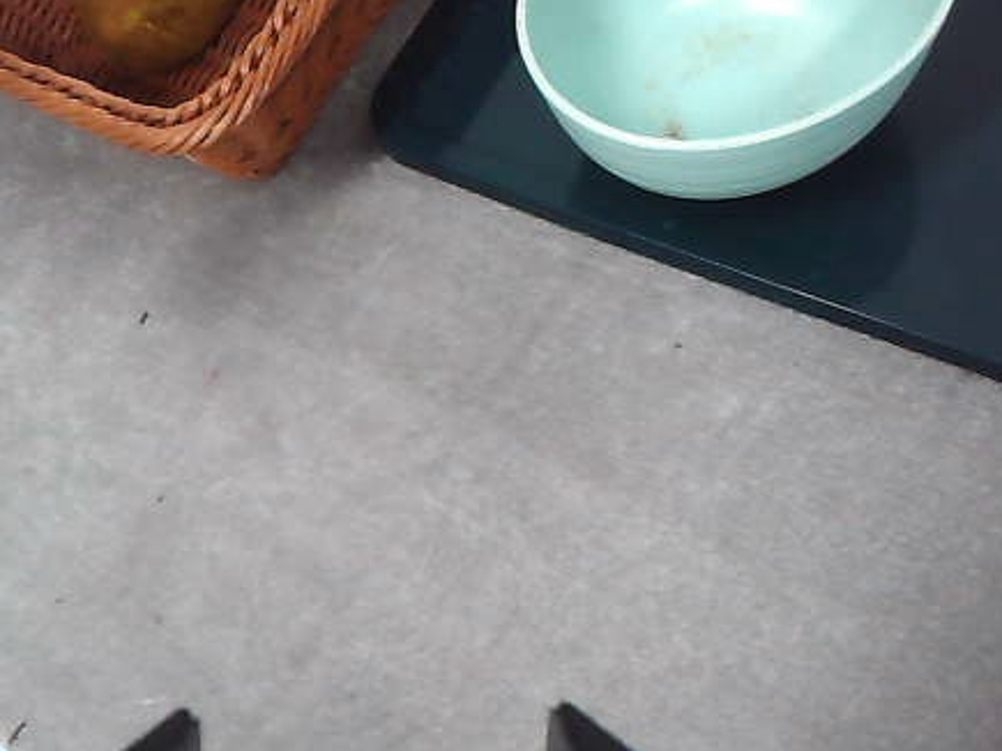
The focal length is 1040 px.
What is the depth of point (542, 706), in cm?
29.7
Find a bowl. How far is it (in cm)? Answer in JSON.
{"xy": [715, 70], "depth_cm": 35.0}
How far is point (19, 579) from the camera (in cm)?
37.1
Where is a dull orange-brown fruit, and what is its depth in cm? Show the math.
Pixel: (153, 1)
Edges: (77, 8), (236, 8)
Size in pixels = 236 - 77 = 159 px
Real size ≈ 6.1 cm
Depth = focal length · real size / size in pixels = 1040 · 6.1 / 159 = 39.9 cm
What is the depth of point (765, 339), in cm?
31.6
